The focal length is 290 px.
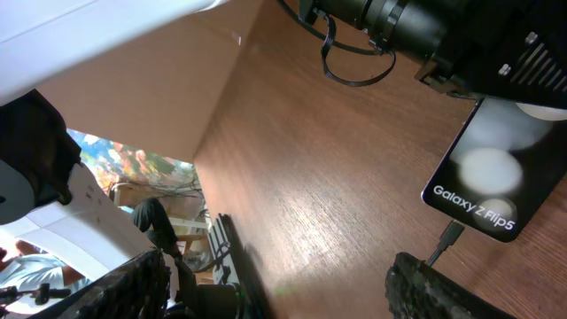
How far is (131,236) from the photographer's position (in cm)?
29.5

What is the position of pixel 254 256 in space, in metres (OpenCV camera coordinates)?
(-0.044, 0.166, 0.486)

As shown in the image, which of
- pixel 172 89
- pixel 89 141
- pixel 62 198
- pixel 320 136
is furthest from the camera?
pixel 89 141

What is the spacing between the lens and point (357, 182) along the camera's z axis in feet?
1.148

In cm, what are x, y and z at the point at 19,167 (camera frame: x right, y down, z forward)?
(-16.8, 0.6, 18.3)

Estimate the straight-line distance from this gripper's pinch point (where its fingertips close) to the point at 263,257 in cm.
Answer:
39.1

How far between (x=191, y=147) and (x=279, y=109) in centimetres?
43.2

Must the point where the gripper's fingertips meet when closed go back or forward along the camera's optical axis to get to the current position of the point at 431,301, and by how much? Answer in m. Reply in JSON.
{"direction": "back", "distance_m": 0.025}

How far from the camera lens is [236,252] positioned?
52.4cm

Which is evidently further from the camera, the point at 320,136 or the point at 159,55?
the point at 159,55

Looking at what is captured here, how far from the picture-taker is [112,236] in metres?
0.265

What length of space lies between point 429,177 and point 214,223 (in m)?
0.450

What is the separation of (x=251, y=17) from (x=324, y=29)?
36.0 cm

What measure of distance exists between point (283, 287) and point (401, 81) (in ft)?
1.031

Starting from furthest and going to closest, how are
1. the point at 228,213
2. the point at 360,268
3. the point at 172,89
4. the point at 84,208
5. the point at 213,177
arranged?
1. the point at 172,89
2. the point at 213,177
3. the point at 228,213
4. the point at 360,268
5. the point at 84,208

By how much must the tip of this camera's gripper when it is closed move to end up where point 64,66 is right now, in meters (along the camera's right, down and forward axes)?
(-0.130, -0.090, 0.076)

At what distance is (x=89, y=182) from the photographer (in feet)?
0.857

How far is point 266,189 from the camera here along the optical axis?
51.3 cm

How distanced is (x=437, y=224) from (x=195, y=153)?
2.483 ft

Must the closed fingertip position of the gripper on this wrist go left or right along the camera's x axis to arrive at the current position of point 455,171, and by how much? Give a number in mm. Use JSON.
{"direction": "right", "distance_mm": 132}

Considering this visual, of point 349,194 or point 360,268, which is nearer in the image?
point 360,268

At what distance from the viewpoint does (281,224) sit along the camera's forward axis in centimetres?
44.9

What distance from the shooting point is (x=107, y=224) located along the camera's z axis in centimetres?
26.4

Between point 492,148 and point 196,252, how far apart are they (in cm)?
218.0

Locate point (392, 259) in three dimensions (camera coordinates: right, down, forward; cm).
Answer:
(11.2, 10.1, 28.8)

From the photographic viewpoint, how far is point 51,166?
21.9cm

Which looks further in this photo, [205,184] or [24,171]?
[205,184]
